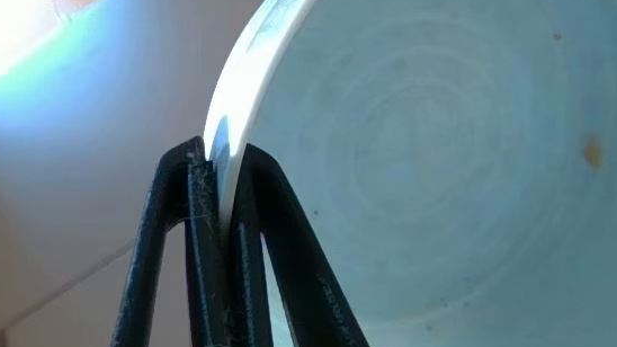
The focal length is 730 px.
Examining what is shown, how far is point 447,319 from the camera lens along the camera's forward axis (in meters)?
0.217

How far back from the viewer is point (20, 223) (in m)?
0.577

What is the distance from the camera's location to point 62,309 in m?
0.504

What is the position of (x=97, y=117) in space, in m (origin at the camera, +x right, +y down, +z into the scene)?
(-0.188, -0.050, 0.633)

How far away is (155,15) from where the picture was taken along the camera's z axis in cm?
70.5

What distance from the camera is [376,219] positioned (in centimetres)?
20.4

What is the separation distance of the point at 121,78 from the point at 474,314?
50.8cm

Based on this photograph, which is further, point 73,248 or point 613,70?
point 73,248

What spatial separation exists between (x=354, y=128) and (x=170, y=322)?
1.122 feet

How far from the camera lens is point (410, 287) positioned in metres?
0.215

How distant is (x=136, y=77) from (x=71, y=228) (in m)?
0.166

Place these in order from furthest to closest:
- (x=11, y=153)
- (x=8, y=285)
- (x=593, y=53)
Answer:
(x=11, y=153)
(x=8, y=285)
(x=593, y=53)

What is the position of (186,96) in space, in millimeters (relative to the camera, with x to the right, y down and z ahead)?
(-104, -64, 612)

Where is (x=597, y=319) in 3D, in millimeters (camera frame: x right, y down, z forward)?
(72, 38, 208)

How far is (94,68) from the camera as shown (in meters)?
0.683

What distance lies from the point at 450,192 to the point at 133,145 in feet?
1.395

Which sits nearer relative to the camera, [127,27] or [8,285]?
[8,285]

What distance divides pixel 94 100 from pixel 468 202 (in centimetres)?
50.4

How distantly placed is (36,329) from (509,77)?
16.09 inches

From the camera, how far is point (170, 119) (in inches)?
23.60

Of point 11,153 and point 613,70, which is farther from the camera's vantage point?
point 11,153

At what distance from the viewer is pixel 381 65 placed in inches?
7.29

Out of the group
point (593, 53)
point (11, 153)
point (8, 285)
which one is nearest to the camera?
point (593, 53)
